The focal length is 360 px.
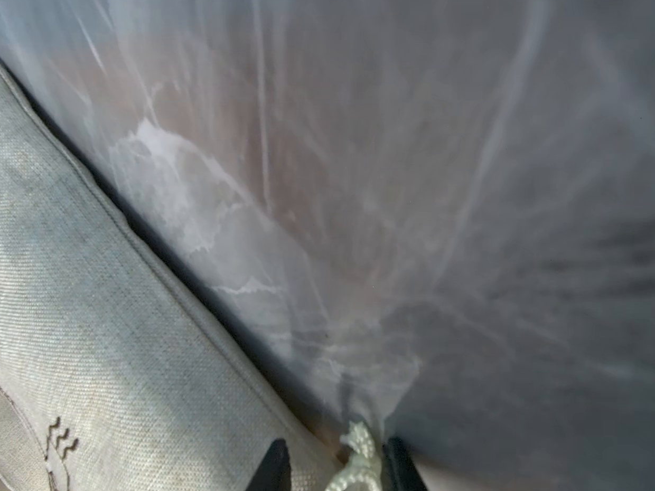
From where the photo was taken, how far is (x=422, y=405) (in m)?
0.077

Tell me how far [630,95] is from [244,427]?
0.368ft

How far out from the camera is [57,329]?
0.122 meters

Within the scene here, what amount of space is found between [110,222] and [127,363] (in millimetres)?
51

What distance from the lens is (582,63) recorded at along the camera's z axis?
0.108ft

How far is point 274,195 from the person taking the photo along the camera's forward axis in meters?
0.075

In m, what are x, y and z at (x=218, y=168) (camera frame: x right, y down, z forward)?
(-0.025, -0.017, 0.084)

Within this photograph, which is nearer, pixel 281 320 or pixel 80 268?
pixel 281 320

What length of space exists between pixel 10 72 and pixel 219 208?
5.36 inches

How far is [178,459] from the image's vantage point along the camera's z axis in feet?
0.340

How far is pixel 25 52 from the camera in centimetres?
13.0

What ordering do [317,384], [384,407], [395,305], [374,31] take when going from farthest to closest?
[317,384]
[384,407]
[395,305]
[374,31]

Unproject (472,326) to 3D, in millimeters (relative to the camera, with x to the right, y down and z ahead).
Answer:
(24, 12, 57)

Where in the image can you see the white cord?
(352, 473)

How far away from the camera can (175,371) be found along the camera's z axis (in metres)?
0.113

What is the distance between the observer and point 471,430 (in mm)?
70

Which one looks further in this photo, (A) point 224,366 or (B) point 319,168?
(A) point 224,366

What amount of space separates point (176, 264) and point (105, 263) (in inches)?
0.92
